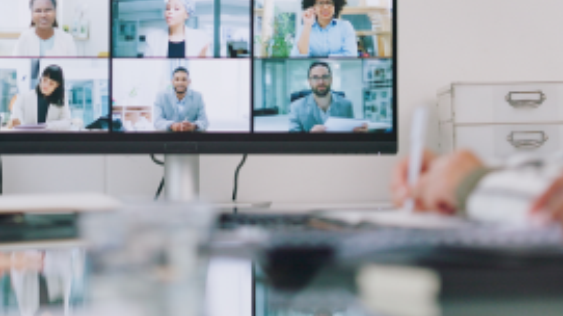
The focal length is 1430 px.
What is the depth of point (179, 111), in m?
2.62
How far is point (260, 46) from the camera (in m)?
2.63
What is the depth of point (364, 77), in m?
2.63
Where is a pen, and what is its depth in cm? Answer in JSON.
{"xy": [416, 148], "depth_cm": 177.9}
